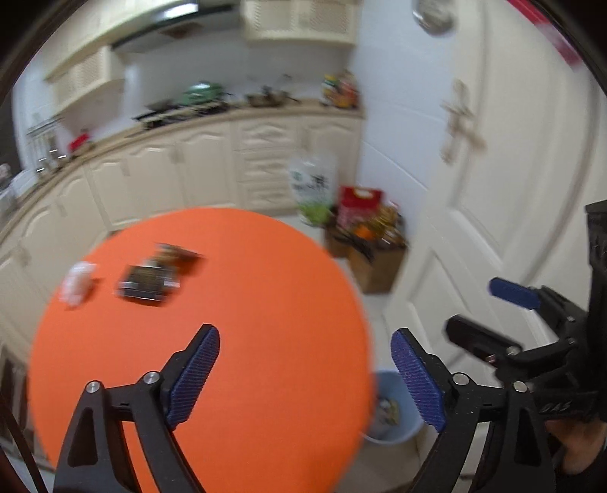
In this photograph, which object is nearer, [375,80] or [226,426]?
[226,426]

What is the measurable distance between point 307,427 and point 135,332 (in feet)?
0.775

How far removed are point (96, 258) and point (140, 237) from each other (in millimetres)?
115

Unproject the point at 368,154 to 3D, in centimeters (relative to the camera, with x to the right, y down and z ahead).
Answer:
(38.7, -67.9, 135.2)

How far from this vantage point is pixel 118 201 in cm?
139.4

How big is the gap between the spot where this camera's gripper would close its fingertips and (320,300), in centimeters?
16.7

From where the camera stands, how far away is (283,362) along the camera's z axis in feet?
0.771

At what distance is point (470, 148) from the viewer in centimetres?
42.2

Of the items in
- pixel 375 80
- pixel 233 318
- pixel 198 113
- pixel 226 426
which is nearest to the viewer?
pixel 226 426

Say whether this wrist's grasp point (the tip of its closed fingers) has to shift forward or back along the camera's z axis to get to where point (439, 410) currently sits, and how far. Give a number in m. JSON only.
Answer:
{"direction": "back", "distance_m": 0.066}

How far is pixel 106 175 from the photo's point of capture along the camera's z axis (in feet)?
4.051

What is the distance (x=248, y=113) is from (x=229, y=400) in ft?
4.819

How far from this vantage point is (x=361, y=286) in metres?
1.244

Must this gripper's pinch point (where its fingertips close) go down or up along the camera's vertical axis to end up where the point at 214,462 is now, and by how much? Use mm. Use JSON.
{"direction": "down", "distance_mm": 141}

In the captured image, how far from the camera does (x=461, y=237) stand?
20.81 inches

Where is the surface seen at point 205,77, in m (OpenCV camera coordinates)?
(-0.772, -1.455, 1.343)

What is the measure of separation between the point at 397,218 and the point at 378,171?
0.356 m

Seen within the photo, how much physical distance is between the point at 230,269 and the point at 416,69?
1.060 m

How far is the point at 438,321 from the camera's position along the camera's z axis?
2.159 ft

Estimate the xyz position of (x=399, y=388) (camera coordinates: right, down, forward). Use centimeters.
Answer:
(31.5, 41.4, 70.0)

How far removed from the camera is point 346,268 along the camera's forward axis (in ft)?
4.568

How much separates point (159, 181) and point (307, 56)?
4.683 ft

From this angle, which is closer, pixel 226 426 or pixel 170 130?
pixel 226 426

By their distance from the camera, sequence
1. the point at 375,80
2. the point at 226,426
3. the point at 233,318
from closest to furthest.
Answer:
the point at 226,426 → the point at 233,318 → the point at 375,80

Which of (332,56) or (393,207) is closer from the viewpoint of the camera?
(393,207)

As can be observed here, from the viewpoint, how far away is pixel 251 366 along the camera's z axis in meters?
0.231

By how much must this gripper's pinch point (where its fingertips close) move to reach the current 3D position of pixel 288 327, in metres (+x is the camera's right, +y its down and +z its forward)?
(-0.019, 0.034, 0.137)
